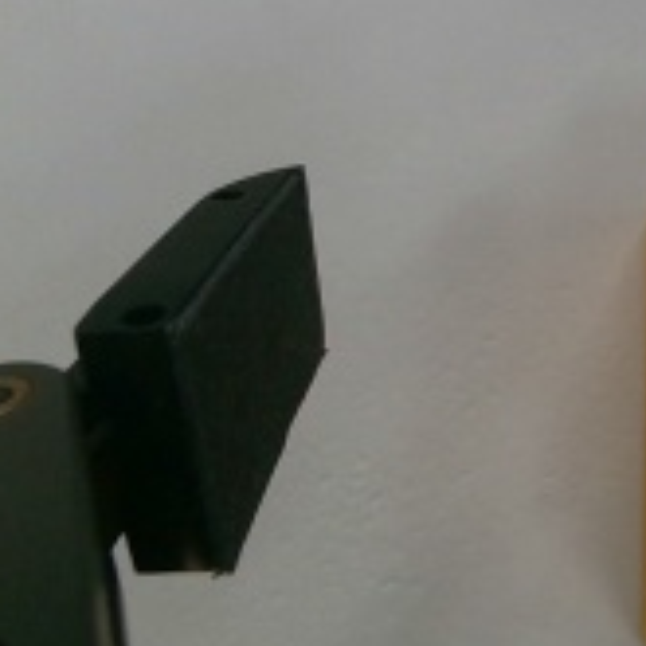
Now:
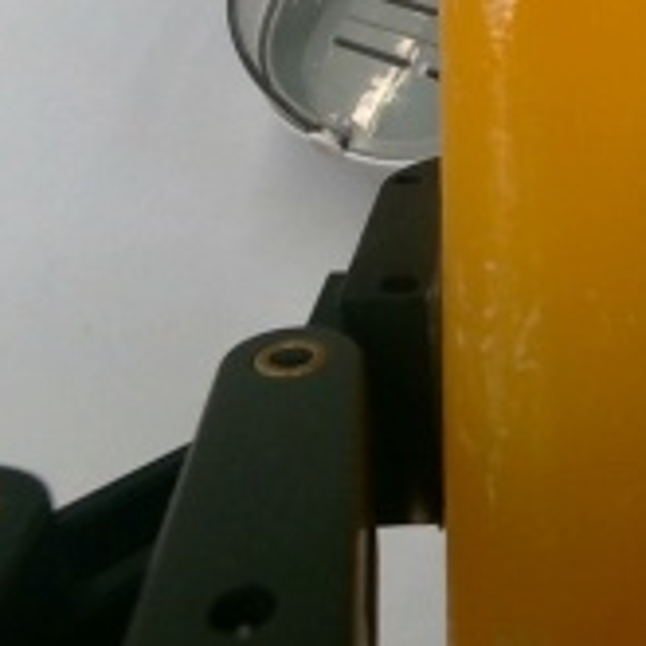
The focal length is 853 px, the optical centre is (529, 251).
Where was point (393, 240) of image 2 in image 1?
on the gripper
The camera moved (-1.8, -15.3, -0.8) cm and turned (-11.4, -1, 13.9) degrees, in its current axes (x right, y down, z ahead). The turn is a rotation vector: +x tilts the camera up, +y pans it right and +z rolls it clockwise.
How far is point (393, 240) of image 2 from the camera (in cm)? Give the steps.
In image 1: it moves with the camera, so can't triangulate
Estimated depth ≈ 9.6 cm
